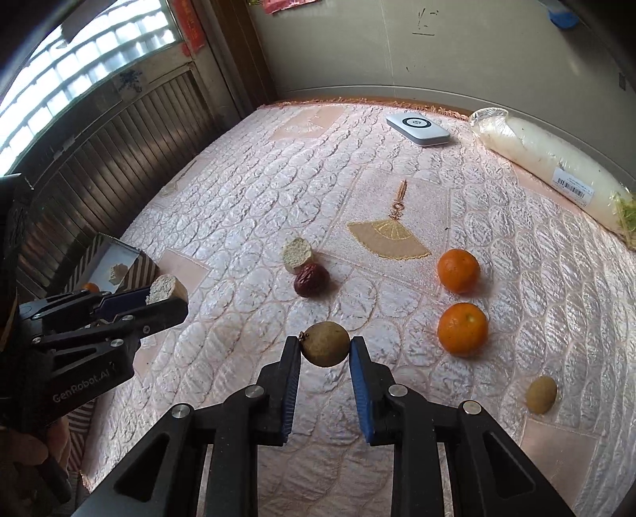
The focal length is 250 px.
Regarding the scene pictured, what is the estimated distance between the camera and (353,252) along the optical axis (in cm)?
20.3

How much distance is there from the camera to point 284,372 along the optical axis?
0.092m

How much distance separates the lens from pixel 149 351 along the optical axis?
0.632 ft

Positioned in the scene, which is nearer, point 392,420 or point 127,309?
point 392,420

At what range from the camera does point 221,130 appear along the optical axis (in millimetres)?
562

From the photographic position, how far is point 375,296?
0.178 m

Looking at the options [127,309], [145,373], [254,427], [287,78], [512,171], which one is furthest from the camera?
[287,78]

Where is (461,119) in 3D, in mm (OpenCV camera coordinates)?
(249, -286, 305)

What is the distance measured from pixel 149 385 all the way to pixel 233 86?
75.4 centimetres

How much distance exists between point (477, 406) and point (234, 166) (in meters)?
0.393

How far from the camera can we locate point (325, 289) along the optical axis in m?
0.190

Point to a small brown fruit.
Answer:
(540, 395)

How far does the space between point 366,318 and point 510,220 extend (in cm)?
18.2

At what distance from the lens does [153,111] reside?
0.367 metres

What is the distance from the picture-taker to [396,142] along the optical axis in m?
0.285

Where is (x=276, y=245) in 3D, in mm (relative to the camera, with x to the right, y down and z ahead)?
(-40, -34, 223)

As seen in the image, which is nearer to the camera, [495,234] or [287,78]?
[495,234]

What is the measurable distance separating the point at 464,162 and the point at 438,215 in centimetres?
11.8
